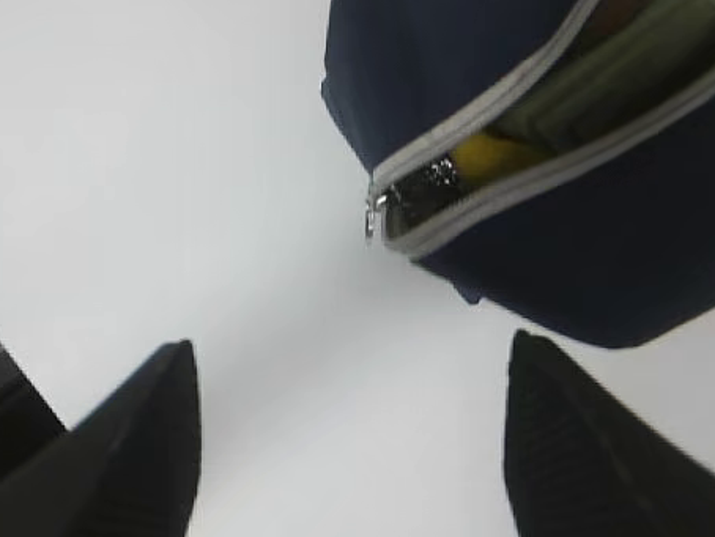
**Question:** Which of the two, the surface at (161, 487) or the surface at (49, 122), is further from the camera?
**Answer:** surface at (49, 122)

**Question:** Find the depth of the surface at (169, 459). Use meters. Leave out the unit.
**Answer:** 0.101

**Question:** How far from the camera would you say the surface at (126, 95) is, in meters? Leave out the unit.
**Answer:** 0.405

